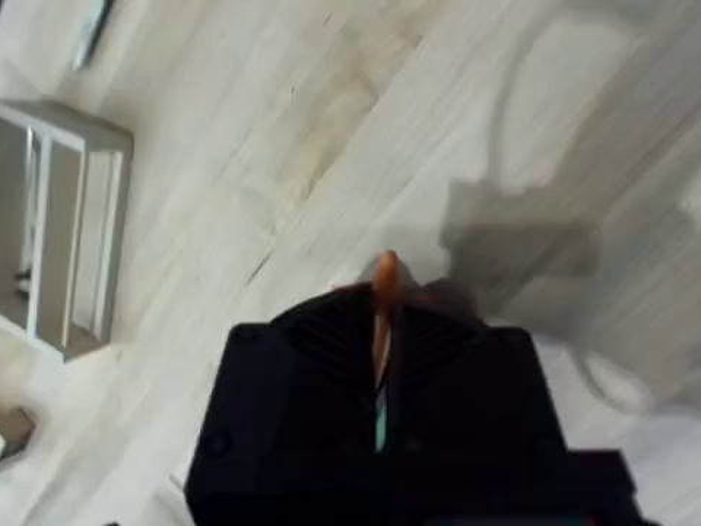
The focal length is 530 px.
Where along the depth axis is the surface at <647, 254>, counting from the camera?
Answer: 268 mm
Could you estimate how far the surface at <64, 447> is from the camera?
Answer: 531 mm
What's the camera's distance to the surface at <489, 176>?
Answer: 296 mm
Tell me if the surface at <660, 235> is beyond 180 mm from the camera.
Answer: Yes
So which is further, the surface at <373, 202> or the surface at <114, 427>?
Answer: The surface at <114, 427>
